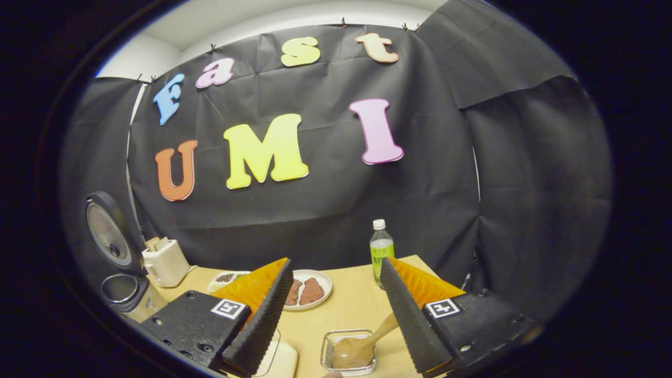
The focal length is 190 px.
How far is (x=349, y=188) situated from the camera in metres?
0.674

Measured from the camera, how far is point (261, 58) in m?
0.632

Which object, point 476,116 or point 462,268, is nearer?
point 476,116

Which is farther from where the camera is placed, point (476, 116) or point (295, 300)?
point (476, 116)

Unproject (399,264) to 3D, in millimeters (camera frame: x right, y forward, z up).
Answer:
(49, 127, -65)

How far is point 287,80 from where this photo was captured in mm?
656

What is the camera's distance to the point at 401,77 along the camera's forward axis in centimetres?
63.7

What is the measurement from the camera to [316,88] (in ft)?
2.206

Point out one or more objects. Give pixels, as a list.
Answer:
- rice cooker (122, 289)
- chopstick holder (337, 370)

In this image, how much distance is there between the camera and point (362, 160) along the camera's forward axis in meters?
0.667

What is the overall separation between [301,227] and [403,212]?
0.399 metres

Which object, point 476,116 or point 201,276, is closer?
point 201,276

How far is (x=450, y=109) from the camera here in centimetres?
64.7

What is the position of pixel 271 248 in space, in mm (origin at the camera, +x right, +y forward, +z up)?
(-257, 678, -269)

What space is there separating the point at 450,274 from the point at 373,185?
669mm

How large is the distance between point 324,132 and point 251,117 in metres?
0.318

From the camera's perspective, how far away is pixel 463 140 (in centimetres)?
65.2

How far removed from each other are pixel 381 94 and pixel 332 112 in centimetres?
22.0
